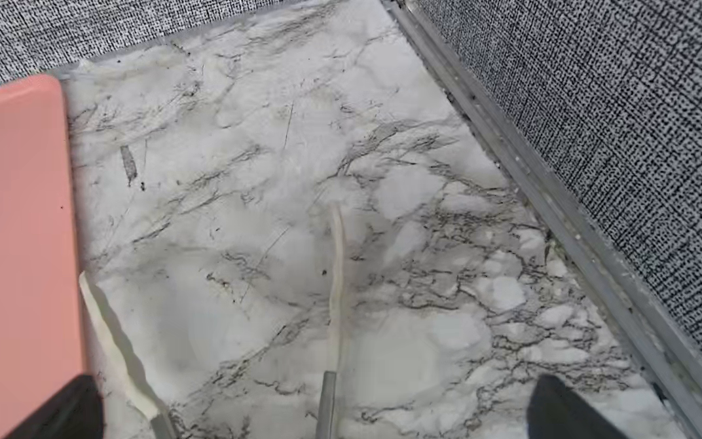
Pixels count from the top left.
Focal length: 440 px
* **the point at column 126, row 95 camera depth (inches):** 16.0
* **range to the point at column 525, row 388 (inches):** 11.2
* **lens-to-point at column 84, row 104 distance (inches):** 15.8
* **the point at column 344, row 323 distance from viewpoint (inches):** 12.0
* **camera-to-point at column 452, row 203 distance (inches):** 13.6
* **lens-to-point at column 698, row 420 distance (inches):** 11.5
